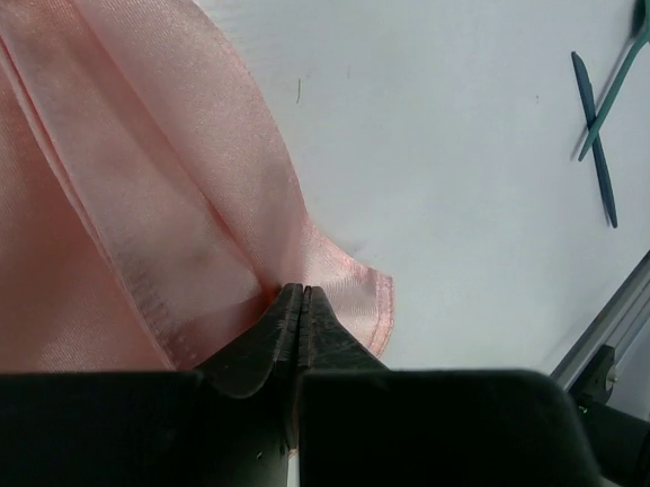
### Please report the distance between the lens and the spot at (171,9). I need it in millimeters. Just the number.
121

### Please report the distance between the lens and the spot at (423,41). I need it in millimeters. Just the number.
203

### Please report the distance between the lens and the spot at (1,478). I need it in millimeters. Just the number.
29

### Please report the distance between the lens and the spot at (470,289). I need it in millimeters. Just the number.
270

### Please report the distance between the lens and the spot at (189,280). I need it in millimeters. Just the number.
135

